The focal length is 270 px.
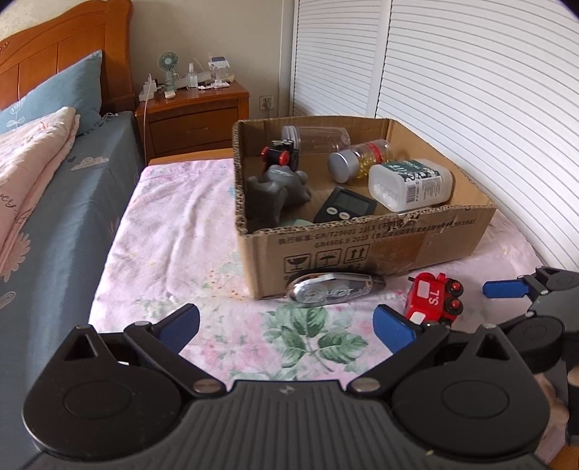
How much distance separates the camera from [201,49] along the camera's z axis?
3.457 ft

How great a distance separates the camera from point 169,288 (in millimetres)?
228

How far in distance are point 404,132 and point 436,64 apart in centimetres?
33.8

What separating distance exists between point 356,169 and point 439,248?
0.139 meters

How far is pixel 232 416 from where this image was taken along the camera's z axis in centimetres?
4.8

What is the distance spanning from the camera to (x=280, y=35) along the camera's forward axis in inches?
44.95

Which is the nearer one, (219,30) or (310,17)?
(310,17)

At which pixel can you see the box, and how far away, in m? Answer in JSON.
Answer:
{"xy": [362, 246], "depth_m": 0.202}

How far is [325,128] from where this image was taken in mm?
348

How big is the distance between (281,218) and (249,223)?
1.27 inches

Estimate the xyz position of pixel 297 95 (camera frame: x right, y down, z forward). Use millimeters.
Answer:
(56, -801, 1310)

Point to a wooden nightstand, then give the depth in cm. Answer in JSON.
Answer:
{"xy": [195, 116], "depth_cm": 95.4}

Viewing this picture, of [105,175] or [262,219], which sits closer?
[262,219]

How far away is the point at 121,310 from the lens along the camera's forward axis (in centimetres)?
20.9

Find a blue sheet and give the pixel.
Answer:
(54, 217)

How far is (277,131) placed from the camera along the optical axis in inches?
14.41

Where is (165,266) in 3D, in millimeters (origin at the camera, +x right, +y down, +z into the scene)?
(-121, 24, 248)

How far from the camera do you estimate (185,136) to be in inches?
39.42

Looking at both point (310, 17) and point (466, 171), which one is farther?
point (310, 17)

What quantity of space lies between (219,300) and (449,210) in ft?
0.690
